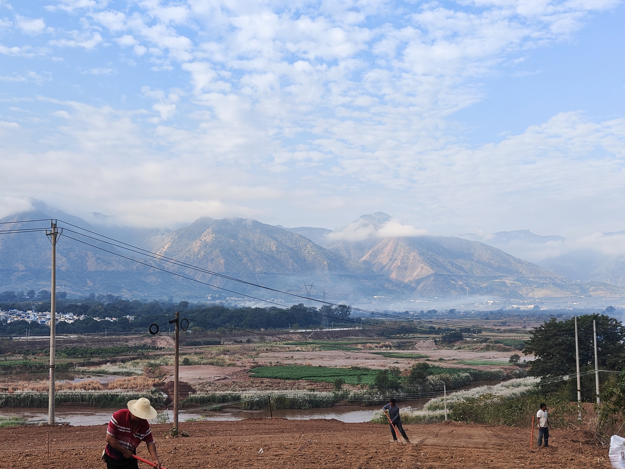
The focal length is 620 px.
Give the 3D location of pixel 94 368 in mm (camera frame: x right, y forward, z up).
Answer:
(-23158, 63173, -14281)

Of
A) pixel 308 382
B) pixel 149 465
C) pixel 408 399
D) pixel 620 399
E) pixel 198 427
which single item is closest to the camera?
pixel 149 465

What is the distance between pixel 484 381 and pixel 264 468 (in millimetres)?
51012

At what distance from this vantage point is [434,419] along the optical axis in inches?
1189

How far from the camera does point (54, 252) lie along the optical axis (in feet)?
80.6

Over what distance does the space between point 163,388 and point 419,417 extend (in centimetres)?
2487

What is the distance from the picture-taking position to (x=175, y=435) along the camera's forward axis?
19.6m

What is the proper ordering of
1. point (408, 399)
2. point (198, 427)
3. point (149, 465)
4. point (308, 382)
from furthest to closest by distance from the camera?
point (308, 382) → point (408, 399) → point (198, 427) → point (149, 465)

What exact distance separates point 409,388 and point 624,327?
51.3 ft

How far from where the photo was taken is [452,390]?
51.8 metres

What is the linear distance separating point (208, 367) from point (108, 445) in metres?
62.0

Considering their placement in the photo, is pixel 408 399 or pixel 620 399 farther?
pixel 408 399

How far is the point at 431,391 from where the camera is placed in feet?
163

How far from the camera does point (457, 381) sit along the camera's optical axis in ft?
185

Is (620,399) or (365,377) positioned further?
(365,377)

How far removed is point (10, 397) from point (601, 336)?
126 feet

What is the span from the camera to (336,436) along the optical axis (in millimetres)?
19960

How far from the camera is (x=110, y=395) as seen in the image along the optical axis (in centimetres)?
4119

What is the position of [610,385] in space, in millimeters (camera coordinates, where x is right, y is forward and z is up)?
(8443, 19021, -4365)

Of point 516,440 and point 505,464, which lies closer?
point 505,464

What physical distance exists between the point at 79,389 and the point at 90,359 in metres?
29.4

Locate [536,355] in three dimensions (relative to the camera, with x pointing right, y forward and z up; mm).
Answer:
(14404, 42715, -7992)

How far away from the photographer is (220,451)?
14568 millimetres
